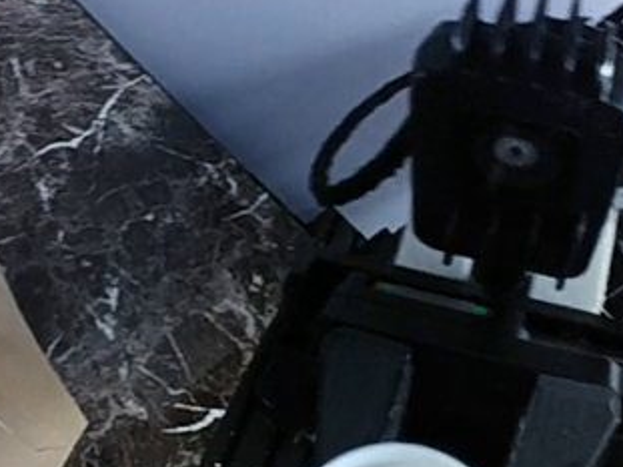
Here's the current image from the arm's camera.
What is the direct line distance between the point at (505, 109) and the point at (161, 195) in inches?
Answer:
Roughly 19.0 inches.
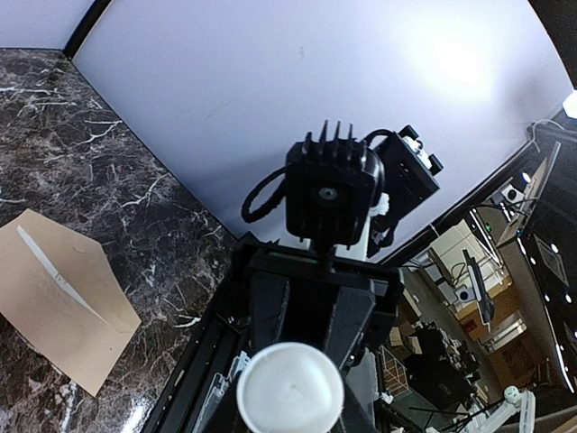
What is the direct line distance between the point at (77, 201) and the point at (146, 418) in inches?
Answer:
Roughly 12.8 inches.
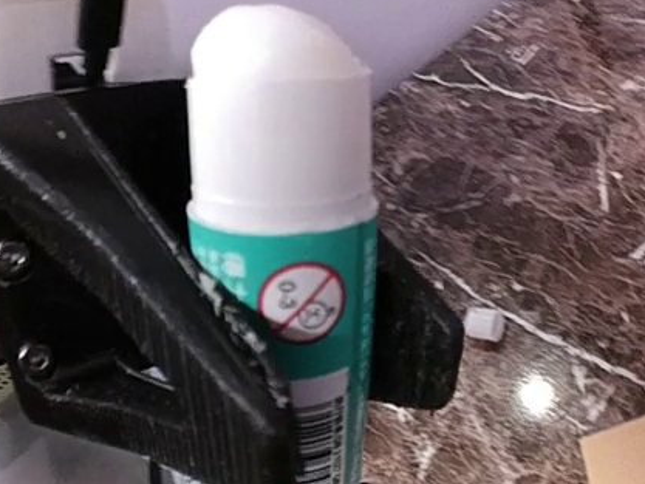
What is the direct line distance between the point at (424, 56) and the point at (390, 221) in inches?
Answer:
Roughly 13.2 inches.
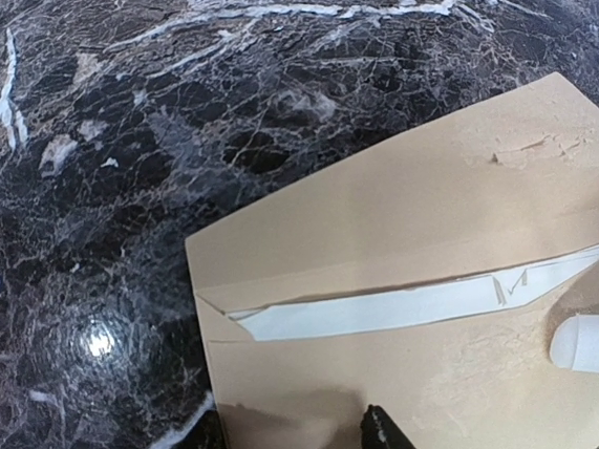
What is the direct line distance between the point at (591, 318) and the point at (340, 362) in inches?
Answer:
Roughly 3.9 inches.
